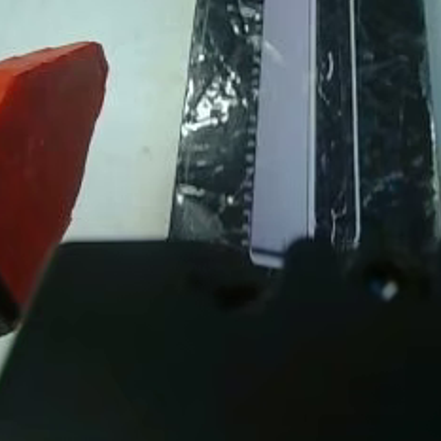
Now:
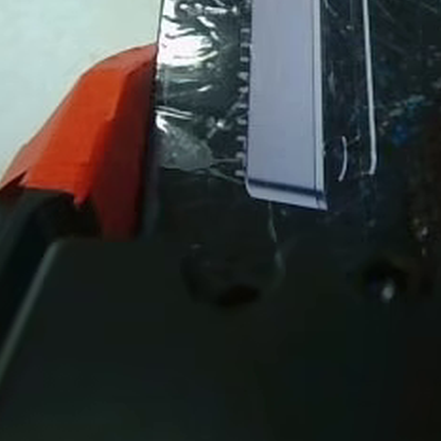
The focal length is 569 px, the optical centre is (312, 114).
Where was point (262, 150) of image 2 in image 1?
[263, 222]
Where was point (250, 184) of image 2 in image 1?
[253, 252]
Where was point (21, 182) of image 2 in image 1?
on the gripper
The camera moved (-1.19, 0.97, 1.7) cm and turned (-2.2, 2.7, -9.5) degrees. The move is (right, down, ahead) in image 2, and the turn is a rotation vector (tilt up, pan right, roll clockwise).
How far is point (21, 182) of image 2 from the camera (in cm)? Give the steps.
In image 1: it moves with the camera, so can't triangulate
Estimated depth ≈ 8.0 cm
